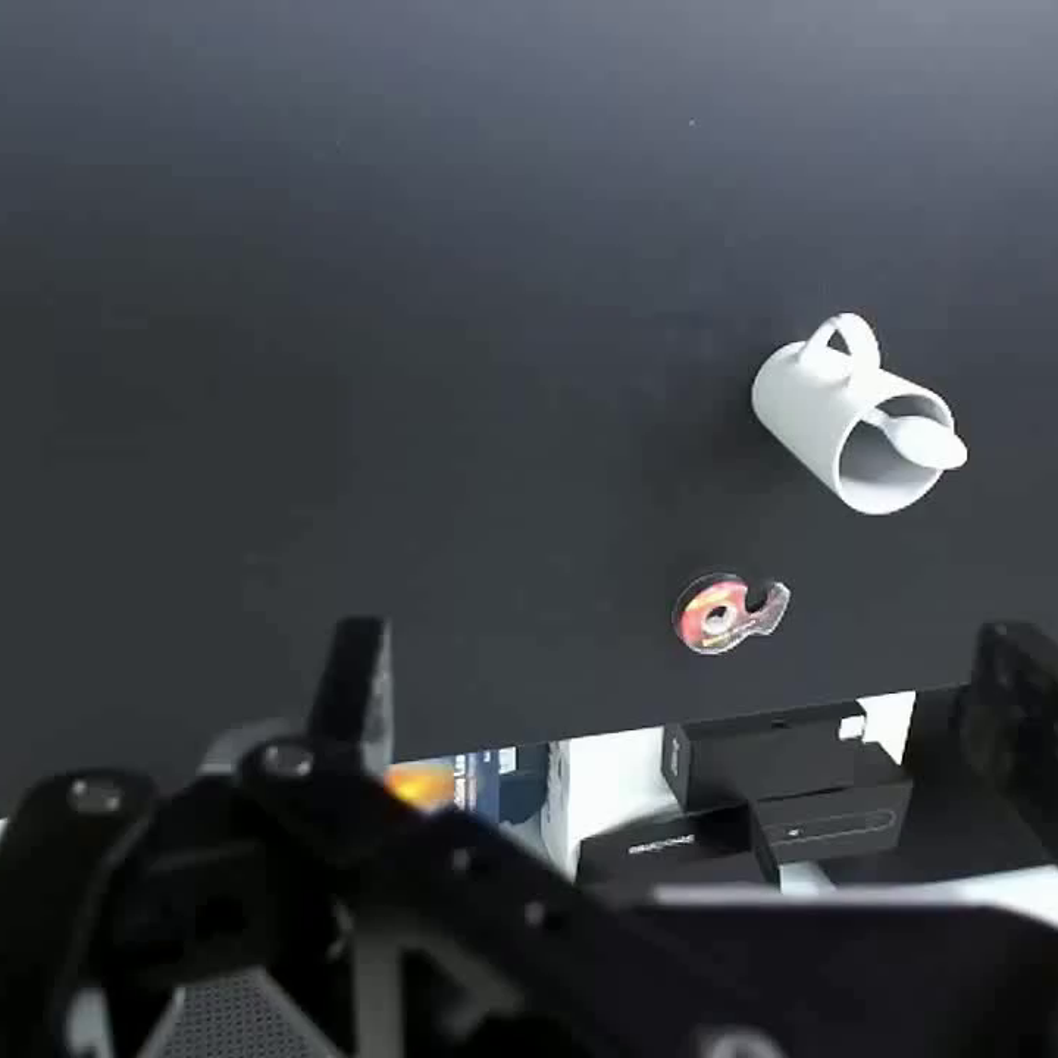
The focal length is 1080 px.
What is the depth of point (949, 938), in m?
0.092
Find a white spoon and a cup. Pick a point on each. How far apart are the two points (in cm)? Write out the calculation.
White spoon: pixel (925, 443), depth: about 70.1 cm
Cup: pixel (820, 384), depth: about 71.0 cm
Offset across the image: about 7.6 cm
Depth offset = 71.0 - 70.1 = 0.9 cm
Total distance = sqrt(offset across the image^2 + depth offset^2) = sqrt(7.6^2 + 0.9^2) = 7.7 cm
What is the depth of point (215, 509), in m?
0.734
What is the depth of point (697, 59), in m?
0.674
